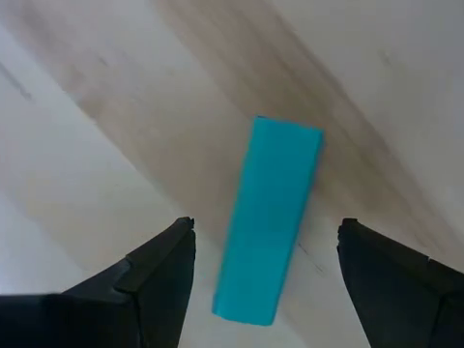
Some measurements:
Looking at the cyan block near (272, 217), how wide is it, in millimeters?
25 mm.
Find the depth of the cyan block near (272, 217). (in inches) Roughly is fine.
4 in.
